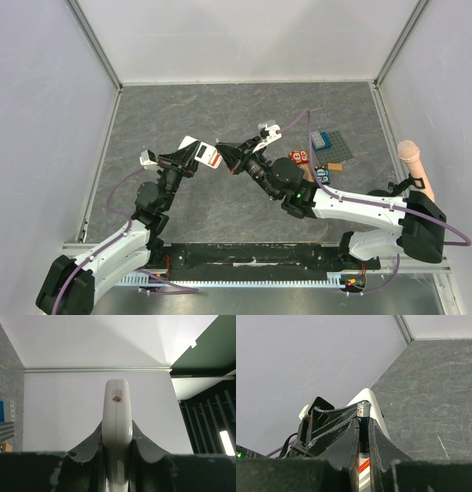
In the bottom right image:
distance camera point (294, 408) 66.9cm
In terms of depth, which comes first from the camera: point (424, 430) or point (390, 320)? point (424, 430)
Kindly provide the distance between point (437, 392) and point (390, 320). 40.4cm
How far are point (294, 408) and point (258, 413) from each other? 10.6cm
